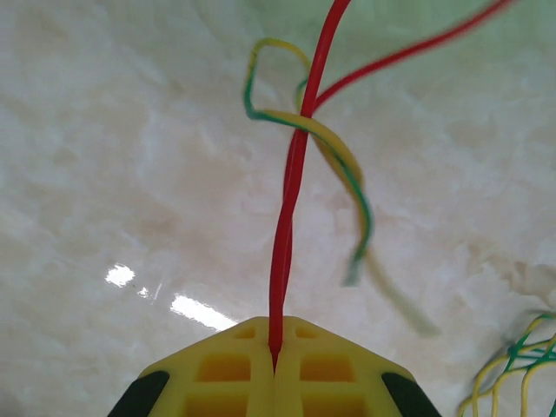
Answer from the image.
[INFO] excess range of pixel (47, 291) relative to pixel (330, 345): 13.8 centimetres
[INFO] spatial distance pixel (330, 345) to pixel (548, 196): 22.9 centimetres
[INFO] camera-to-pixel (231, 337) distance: 7.9 centimetres
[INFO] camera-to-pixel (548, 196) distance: 22.4 centimetres
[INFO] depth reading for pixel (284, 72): 20.3 centimetres
